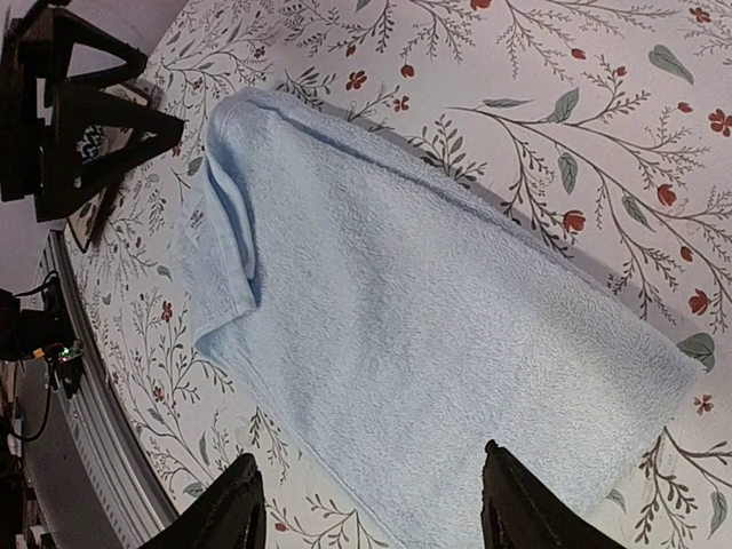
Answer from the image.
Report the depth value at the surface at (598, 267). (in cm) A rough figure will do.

17

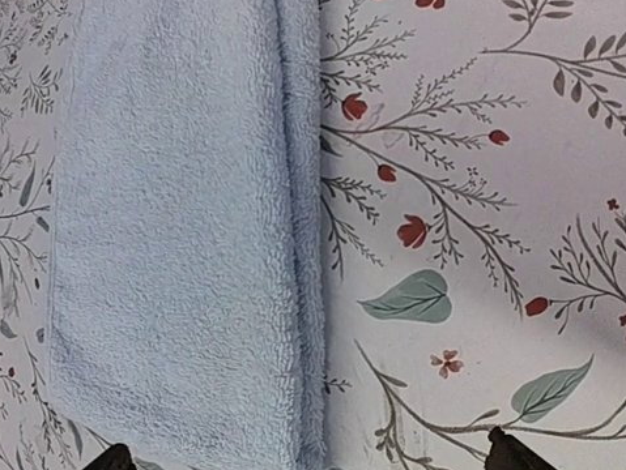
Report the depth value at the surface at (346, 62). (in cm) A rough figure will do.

18

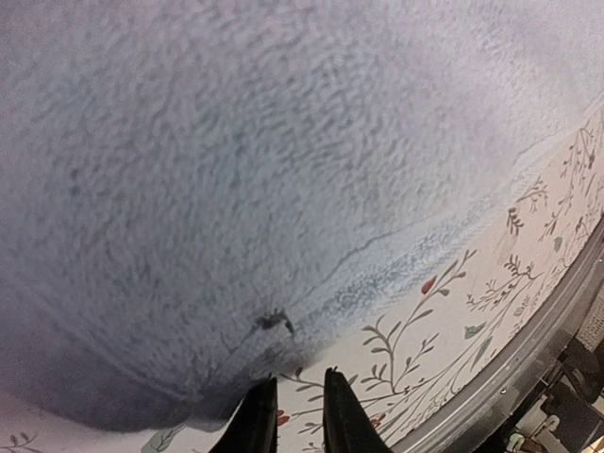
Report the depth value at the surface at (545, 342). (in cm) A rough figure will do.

32

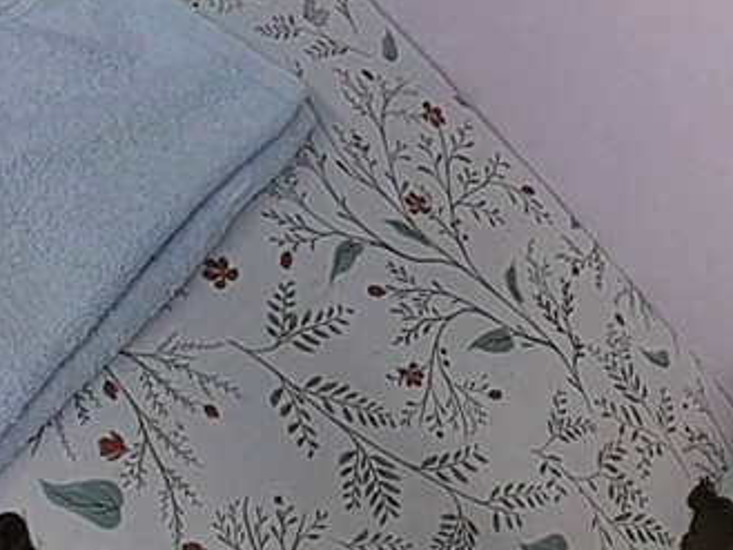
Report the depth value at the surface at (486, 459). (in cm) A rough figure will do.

38

